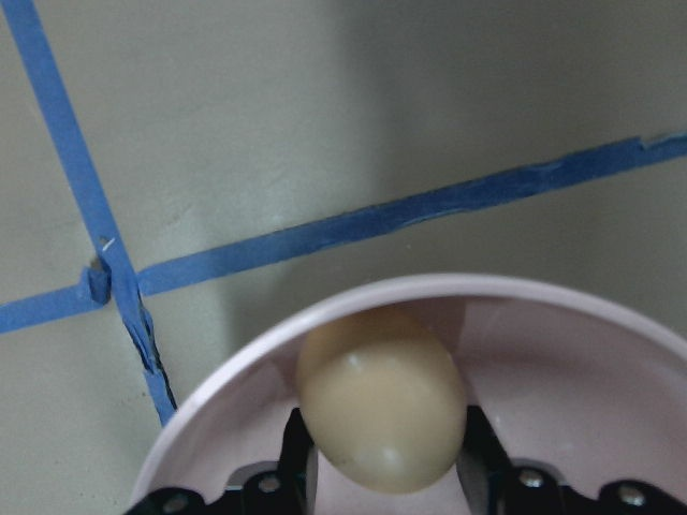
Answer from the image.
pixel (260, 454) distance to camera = 6.7 inches
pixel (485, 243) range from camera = 6.5 inches
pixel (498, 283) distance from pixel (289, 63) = 3.8 inches
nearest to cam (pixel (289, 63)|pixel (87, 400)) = pixel (289, 63)
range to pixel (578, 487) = 6.5 inches
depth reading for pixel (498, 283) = 6.3 inches
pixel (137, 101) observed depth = 6.2 inches
